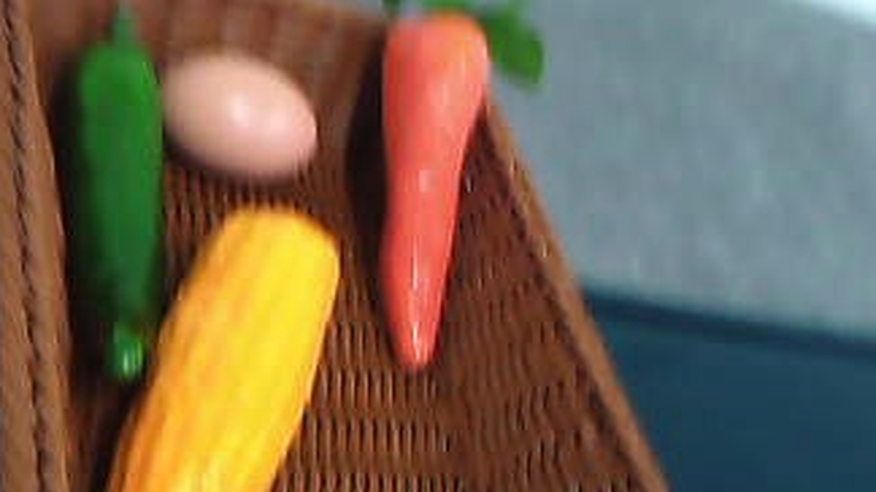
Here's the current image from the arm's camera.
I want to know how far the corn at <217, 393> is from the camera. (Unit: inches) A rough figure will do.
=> About 13 inches
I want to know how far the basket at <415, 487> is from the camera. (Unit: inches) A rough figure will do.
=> About 16 inches
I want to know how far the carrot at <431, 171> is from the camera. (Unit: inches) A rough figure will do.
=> About 18 inches
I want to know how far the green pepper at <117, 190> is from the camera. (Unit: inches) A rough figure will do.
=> About 15 inches
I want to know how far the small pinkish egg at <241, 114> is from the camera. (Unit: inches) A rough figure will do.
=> About 17 inches
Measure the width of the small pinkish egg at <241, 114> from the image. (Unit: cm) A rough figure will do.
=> About 5 centimeters
